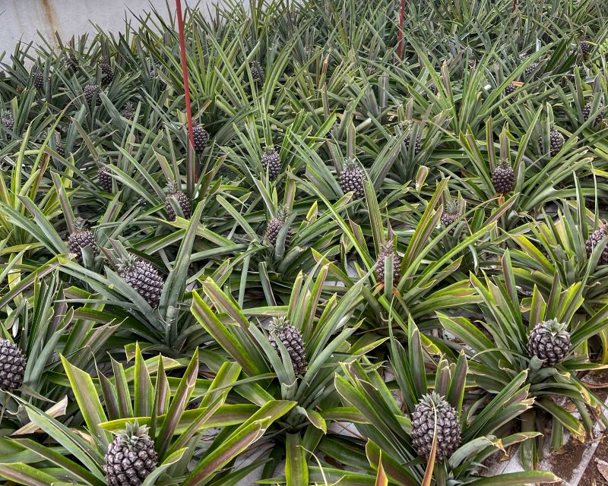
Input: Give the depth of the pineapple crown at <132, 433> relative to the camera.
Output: 181.6 centimeters
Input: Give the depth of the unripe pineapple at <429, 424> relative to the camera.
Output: 190.9 centimeters
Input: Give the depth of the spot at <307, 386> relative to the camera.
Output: 211.0 centimeters
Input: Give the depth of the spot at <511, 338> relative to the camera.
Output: 223.4 centimeters
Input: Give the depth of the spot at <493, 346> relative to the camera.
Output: 229.8 centimeters
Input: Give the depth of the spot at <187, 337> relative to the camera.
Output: 241.3 centimeters
